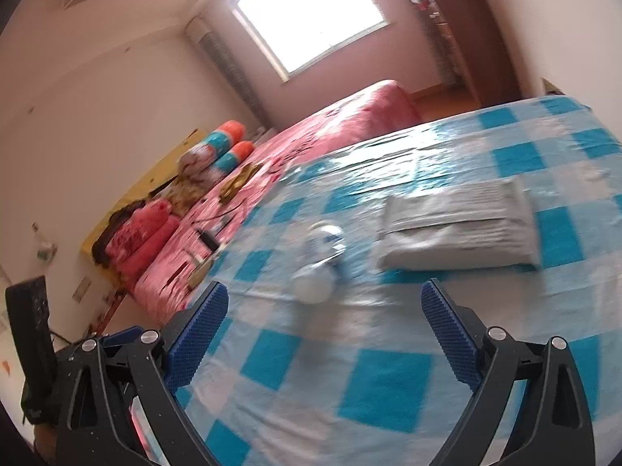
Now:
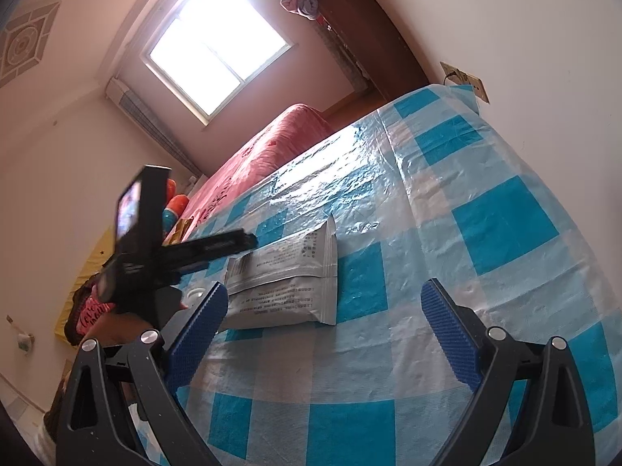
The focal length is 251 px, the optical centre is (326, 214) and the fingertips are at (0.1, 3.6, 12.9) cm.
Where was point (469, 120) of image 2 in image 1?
[609, 135]
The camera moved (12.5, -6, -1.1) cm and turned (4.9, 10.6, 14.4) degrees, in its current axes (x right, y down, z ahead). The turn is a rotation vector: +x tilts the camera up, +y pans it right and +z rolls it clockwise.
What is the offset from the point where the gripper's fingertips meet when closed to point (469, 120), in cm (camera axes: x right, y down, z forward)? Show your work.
Match in image 1: (609, 135)
Lens distortion: too large to triangulate
Depth ≈ 20.3 cm
Right of the camera ≈ 13.8 cm
Down from the camera ≈ -9.1 cm
From the fingertips = (right, down, depth) - fingertips = (13.8, -9.1, 20.3) - (0.1, 3.6, 12.9) = (13.7, -12.7, 7.4) cm
Between the fingers? no
